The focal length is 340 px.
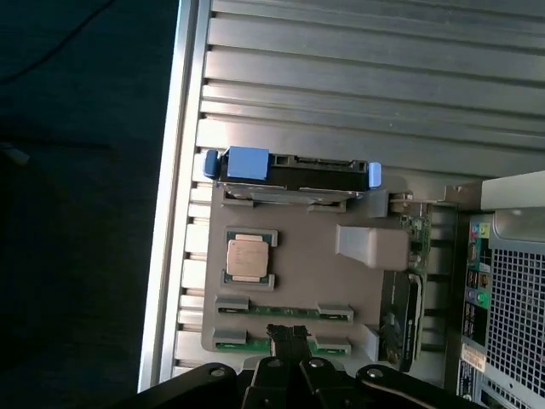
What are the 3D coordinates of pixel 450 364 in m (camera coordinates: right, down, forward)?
(0.196, 0.171, 0.365)

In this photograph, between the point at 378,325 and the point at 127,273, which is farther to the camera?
the point at 127,273

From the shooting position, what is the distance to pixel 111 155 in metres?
1.251

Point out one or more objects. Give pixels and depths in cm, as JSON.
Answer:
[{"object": "ram", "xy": [285, 312], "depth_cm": 35.7}]

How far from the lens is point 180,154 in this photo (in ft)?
1.262

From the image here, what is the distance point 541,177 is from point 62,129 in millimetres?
1445

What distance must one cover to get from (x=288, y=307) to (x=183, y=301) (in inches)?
4.63

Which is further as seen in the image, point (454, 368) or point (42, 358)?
point (42, 358)

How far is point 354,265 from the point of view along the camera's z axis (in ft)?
1.222

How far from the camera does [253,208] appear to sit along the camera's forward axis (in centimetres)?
37.2

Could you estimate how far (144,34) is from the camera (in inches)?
50.62

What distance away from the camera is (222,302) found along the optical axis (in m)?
0.348

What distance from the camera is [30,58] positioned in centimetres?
128.8

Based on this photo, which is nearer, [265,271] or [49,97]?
[265,271]

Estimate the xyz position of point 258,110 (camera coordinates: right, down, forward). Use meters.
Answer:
(-0.015, -0.113, 0.387)

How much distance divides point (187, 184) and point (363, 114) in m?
0.218

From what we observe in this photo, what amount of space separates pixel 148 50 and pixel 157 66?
0.076 metres

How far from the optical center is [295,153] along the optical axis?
0.387 meters
